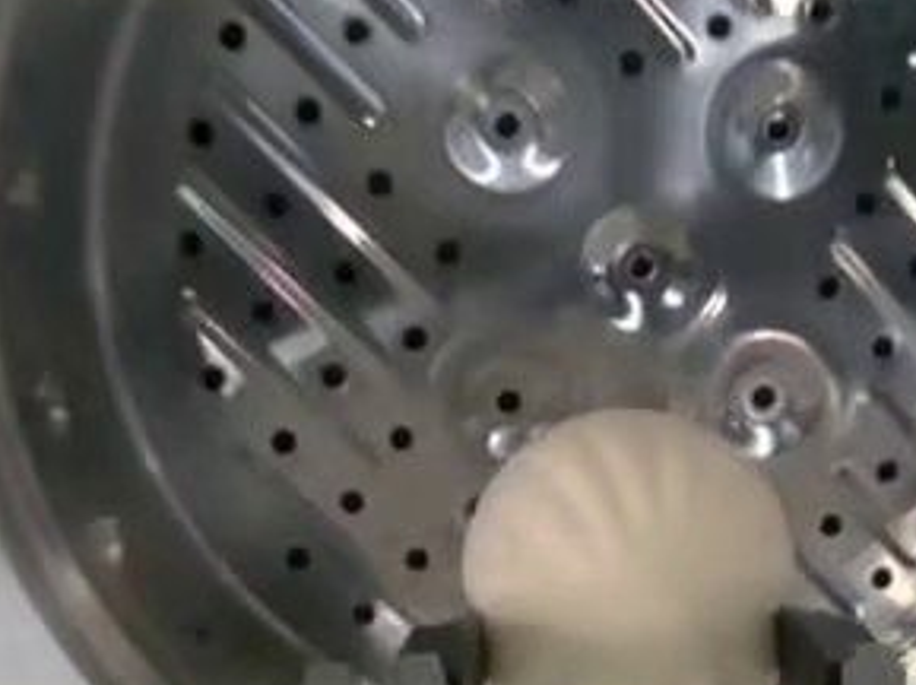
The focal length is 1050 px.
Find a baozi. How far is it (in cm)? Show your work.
Location: (632, 559)
Opposite edges: (464, 570), (797, 570)
Span in pixels = 797 − 464 = 333 px
Physical span ≈ 7.6 cm
Depth = focal length × physical span ÷ span in pixels = 1050 × 7.6 ÷ 333 = 24.0 cm
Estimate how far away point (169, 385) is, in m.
0.274
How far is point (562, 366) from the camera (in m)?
0.286
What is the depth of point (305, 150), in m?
0.265
